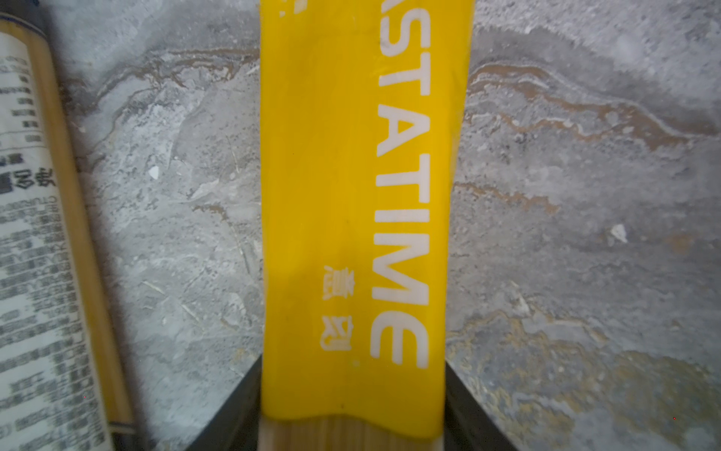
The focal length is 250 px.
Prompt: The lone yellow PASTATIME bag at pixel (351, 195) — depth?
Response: approximately 7.6 centimeters

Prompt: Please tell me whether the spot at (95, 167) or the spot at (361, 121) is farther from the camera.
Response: the spot at (95, 167)

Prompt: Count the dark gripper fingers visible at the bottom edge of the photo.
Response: There are two dark gripper fingers.

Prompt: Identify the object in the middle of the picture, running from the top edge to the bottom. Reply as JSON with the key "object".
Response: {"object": "yellow package with white lettering"}

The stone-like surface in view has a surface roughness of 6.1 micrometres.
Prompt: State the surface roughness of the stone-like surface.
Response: The surface roughness of the stone-like surface is 6.1 micrometres.

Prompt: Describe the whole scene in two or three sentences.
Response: A yellow package with large white lettering lies on a grey, stone-like surface with brownish veins, between two dark gripper fingers at the bottom of the view. At the left edge is part of another item, with a pale panel of small printed text and a yellow-brown border. The picture is a little blurry.

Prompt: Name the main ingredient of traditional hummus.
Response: Chickpeas

